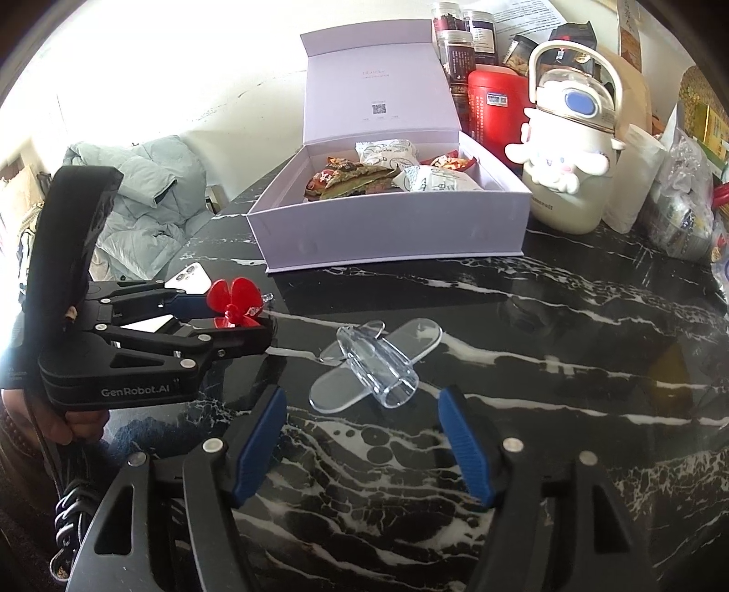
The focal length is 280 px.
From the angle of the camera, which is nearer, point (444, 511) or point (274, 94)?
point (444, 511)

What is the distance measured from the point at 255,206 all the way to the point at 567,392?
0.263 m

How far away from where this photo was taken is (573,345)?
146 mm

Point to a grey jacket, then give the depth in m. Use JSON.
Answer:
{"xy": [146, 191], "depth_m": 0.542}

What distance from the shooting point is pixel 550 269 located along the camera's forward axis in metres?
0.194

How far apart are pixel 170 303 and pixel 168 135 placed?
993mm

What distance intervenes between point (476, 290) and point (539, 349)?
63 millimetres

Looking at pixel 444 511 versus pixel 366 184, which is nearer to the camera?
pixel 444 511

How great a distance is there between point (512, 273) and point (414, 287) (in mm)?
81

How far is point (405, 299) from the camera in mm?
194

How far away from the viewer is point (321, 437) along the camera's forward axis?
138 mm

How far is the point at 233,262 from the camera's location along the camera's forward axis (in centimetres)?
26.3

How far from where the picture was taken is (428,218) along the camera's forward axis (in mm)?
193

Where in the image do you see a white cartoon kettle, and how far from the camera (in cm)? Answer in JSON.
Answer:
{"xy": [565, 154], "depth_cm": 15.4}

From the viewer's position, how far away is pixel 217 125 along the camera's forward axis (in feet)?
2.051

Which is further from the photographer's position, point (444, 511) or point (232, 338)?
point (232, 338)

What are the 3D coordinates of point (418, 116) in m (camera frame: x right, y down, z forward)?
(0.079, -0.279, 0.314)

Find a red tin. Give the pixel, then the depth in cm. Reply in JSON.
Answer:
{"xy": [496, 103], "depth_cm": 26.9}

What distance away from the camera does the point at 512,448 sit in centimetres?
6.9

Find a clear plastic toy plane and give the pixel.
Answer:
(375, 361)

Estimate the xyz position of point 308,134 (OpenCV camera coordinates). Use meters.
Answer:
(-0.077, -0.261, 0.338)
